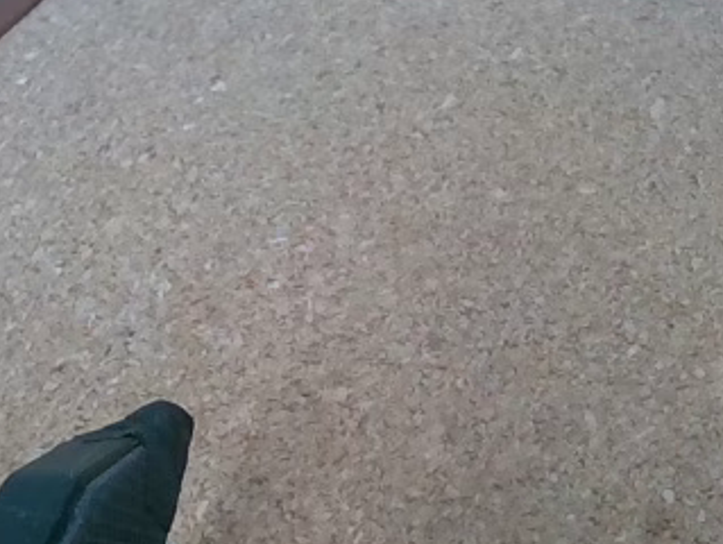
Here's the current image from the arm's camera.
| viewer distance to the spot at pixel (198, 447) | 160 millimeters |
| viewer distance to the spot at pixel (413, 196) | 200 millimeters |
| viewer distance to the spot at pixel (5, 370) | 178 millimeters |
| viewer distance to the spot at pixel (413, 295) | 179 millimeters |
| viewer distance to the spot at pixel (356, 463) | 153 millimeters |
| viewer distance to the spot at pixel (171, 465) | 105 millimeters |
| Distance (the spot at pixel (128, 261), the spot at pixel (413, 295)) | 64 millimeters |
